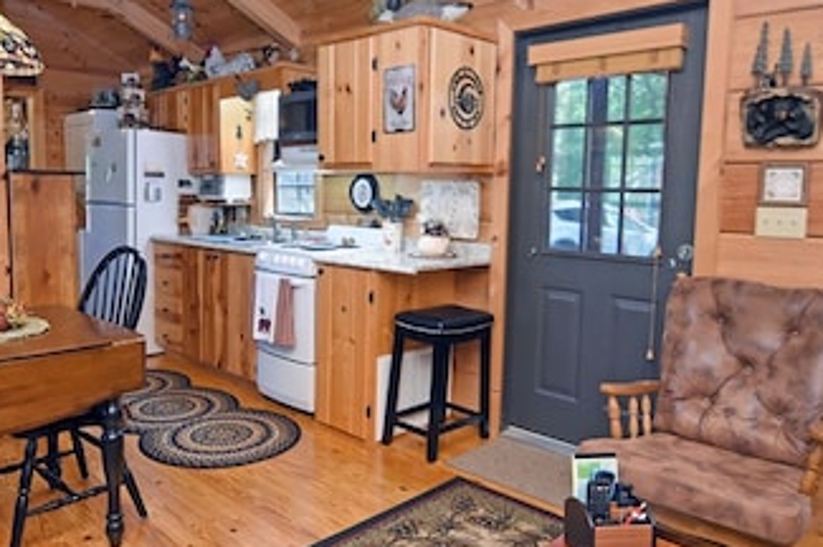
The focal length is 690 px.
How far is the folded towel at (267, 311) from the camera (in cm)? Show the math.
Edge pixels: (271, 272), (268, 343)
Real size ≈ 40.3 cm
Size in the image = √((271 − 268)² + (343 − 272)²) = 71 px
Depth = focal length × real size ÷ size in the image = 690 × 40.3 ÷ 71 = 391.6 cm
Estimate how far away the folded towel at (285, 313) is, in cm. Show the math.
Edge pixels: (283, 278), (283, 348)
Real size ≈ 39.1 cm
Size in the image = 348 − 278 = 70 px
Depth = focal length × real size ÷ size in the image = 690 × 39.1 ÷ 70 = 385.4 cm
